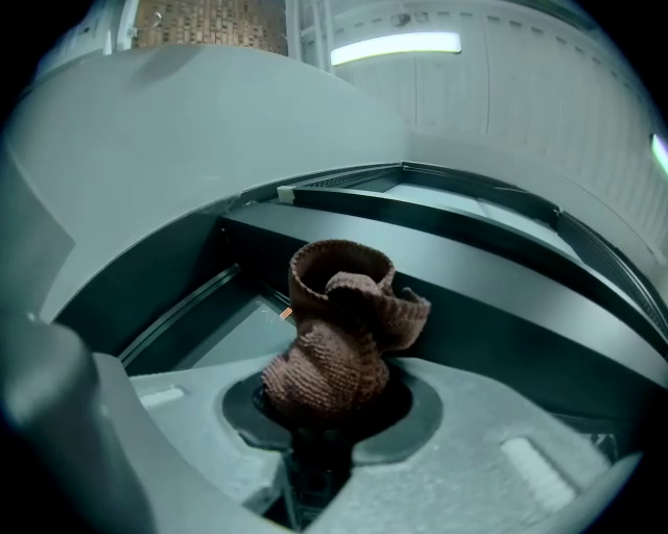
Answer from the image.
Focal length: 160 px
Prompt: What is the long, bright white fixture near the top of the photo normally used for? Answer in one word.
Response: Lighting

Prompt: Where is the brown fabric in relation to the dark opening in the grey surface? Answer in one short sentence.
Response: The brown fabric is sitting in the dark opening in the grey surface.

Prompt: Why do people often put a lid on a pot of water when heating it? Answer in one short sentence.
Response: A lid keeps heat in, so the water boils faster.

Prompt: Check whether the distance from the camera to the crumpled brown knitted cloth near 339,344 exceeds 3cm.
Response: yes

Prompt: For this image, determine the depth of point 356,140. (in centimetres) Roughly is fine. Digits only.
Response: 43

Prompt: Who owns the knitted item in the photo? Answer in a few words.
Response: Can't tell from the photo.

